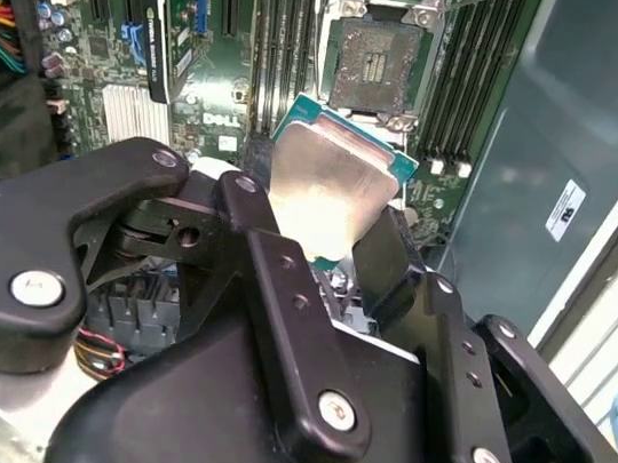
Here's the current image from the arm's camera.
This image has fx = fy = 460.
In this image, the depth of the point at (393, 68) is roughly 30.0 cm.
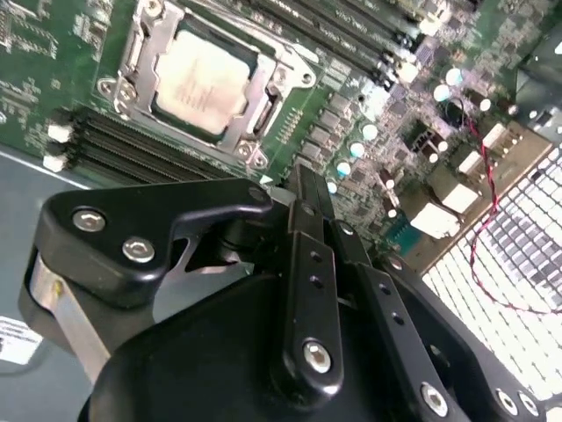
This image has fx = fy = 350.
In this image, the depth of the point at (510, 66) is roughly 18.1 cm.
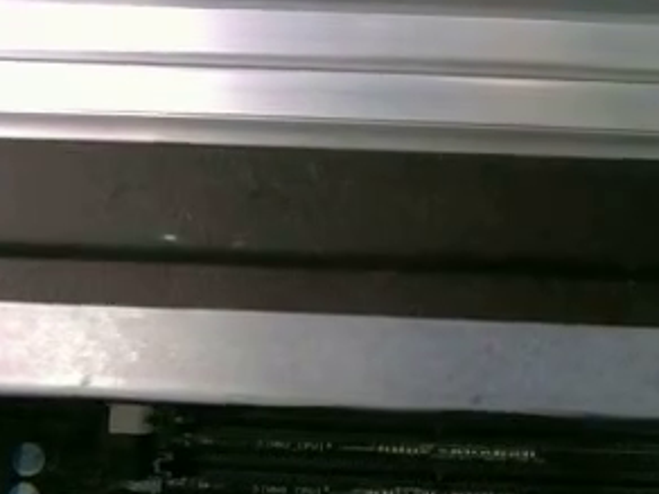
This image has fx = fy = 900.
In this image, the depth of the point at (19, 197) is roughly 6.7 cm.
